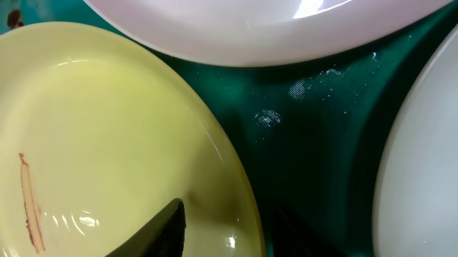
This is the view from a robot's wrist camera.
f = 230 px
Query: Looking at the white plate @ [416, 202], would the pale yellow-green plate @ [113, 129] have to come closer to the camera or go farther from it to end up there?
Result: closer
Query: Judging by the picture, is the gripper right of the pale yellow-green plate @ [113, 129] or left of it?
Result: right
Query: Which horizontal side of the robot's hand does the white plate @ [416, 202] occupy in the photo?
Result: right
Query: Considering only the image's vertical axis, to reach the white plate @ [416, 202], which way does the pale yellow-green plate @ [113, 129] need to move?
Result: down
